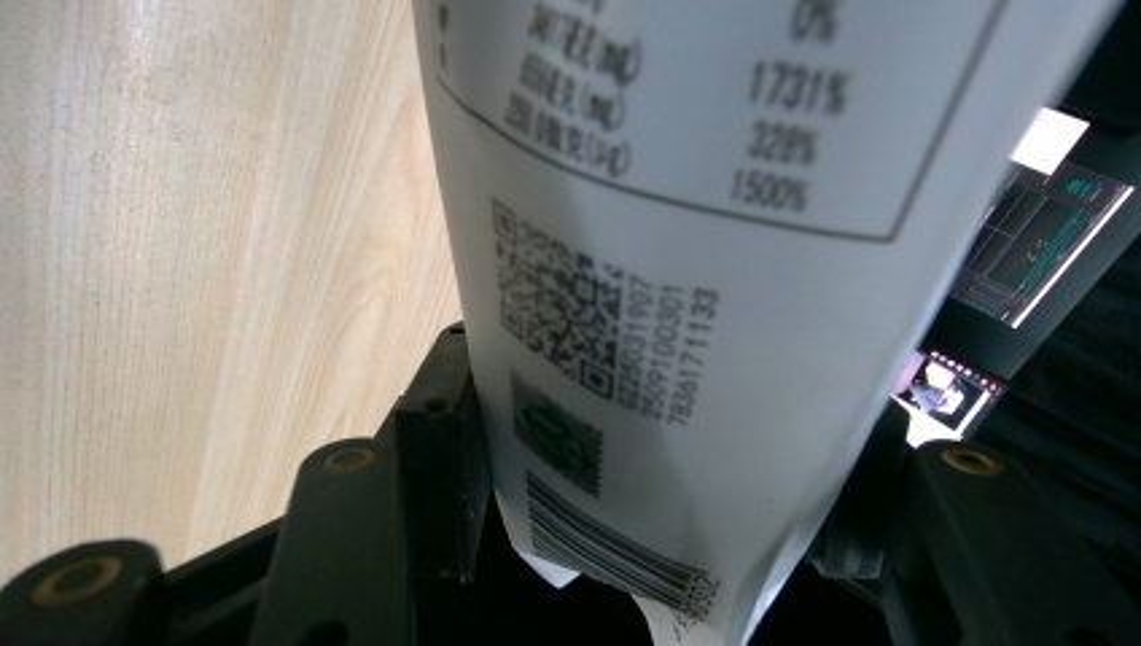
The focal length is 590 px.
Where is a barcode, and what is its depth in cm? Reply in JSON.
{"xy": [577, 542], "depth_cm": 8.3}
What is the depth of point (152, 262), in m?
0.172
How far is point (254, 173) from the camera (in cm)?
18.3
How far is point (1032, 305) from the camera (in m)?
1.066
